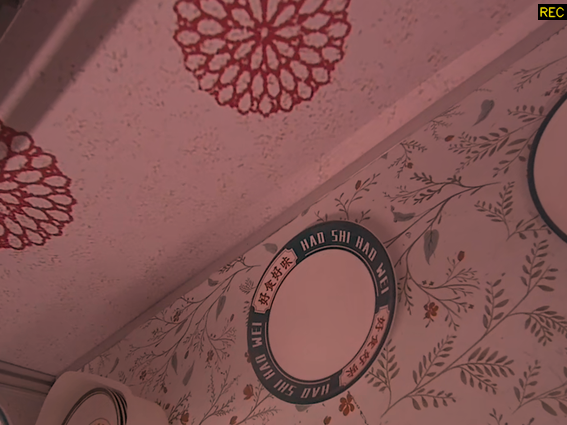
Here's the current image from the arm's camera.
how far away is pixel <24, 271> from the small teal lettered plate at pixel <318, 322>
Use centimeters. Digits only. 45.0
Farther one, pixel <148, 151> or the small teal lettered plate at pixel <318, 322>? pixel <148, 151>
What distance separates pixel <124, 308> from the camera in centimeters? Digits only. 68.6
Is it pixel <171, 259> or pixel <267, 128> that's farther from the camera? pixel <171, 259>
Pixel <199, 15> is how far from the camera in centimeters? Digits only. 40.7
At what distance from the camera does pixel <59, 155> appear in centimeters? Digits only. 48.3
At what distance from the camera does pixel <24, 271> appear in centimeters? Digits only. 59.6
